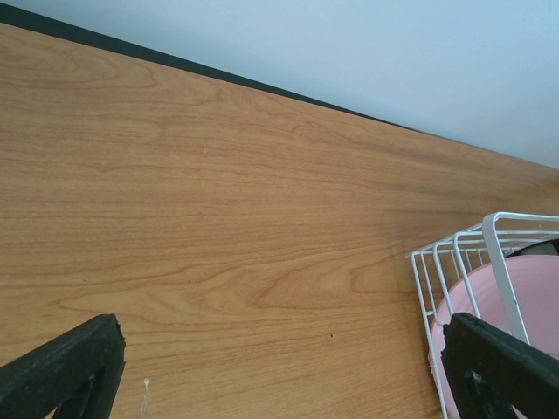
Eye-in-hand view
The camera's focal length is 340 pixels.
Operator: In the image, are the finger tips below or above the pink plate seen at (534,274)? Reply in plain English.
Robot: The finger tips appear below the pink plate seen at (534,274) in the image.
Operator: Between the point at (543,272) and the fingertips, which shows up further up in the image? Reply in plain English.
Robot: In the image, the point at (543,272) appears further up.
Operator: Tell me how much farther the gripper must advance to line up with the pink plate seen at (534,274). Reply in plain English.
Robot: Ignoring sideways offset, the pink plate is ahead of the fingertips along the approach axis by 171 mm.
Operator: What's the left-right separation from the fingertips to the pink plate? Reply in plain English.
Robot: In the left-right direction, the pink plate is displaced from the claw by 218 mm to the right.
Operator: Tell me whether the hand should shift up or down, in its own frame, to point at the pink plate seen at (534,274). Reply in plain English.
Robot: To aim directly at the pink plate seen at (534,274), the end effector must shift, in its own frame, down.
